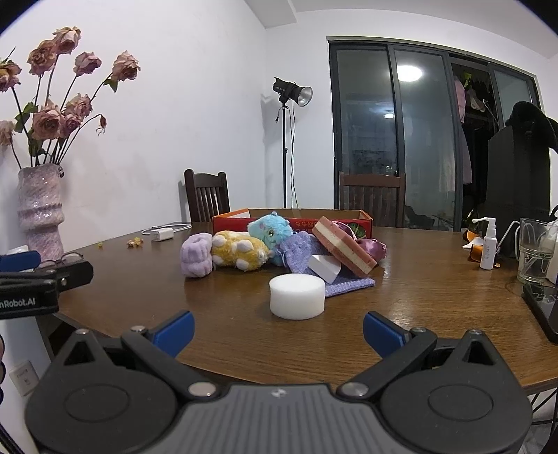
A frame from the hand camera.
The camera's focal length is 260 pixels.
The striped sponge at (344, 244) is at a depth of 12.8 inches.
From the viewpoint of this photo, the table at (419, 300) is 11.1 inches away.
The image puts pixel (192, 66) at a depth of 40.5 inches.
Seen from the camera, pixel (164, 155) lies at a depth of 38.5 inches.
